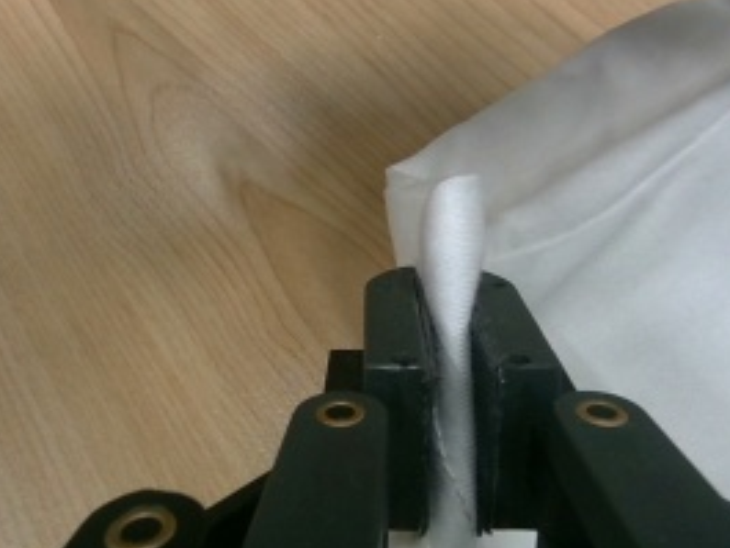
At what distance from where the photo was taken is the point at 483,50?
0.624 feet

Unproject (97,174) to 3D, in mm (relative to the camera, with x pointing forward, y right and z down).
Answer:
(160, -71, -26)

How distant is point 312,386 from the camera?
13.7 centimetres

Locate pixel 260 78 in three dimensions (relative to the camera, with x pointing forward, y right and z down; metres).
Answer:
(0.179, -0.031, -0.058)

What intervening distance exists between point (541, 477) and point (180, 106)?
14.4cm

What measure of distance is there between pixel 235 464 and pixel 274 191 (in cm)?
7.1

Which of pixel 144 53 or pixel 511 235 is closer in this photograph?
pixel 511 235

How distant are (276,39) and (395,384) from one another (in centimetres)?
14.3

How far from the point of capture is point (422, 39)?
191 millimetres

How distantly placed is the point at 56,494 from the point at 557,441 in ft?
0.350

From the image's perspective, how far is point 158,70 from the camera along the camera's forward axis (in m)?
0.178

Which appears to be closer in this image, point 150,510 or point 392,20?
point 150,510

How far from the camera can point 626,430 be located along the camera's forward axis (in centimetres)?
6.5

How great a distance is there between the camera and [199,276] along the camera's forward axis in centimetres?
14.8

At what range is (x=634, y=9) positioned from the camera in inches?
8.02

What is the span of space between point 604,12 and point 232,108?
13.1cm

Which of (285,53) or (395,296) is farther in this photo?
(285,53)

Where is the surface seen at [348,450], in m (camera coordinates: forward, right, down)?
(0.063, -0.002, 0.019)

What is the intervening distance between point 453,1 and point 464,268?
141 millimetres

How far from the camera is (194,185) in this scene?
16.0 centimetres

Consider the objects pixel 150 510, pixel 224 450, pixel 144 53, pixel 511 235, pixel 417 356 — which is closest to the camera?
pixel 150 510

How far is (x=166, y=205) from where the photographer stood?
0.157m

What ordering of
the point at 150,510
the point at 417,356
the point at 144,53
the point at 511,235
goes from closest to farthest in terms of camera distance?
the point at 150,510
the point at 417,356
the point at 511,235
the point at 144,53
